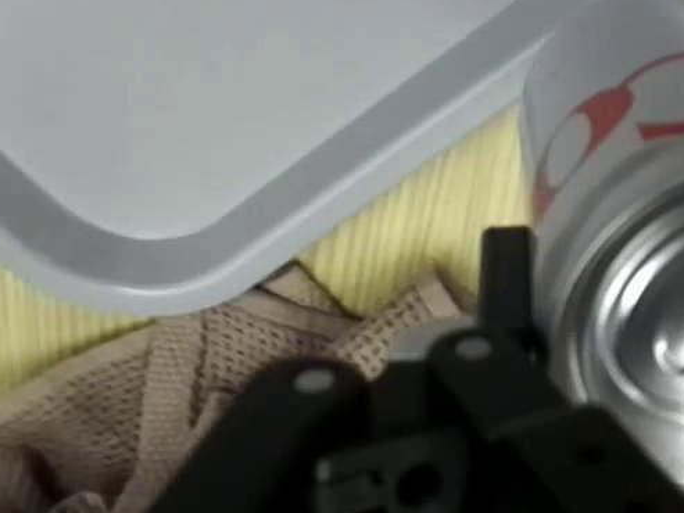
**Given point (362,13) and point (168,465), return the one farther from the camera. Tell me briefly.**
Between point (362,13) and point (168,465), the one lying at greater depth is point (168,465).

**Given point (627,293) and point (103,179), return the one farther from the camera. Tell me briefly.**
Between point (627,293) and point (103,179), the one lying at greater depth is point (103,179).

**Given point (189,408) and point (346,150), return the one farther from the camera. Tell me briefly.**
Between point (189,408) and point (346,150), the one lying at greater depth is point (189,408).

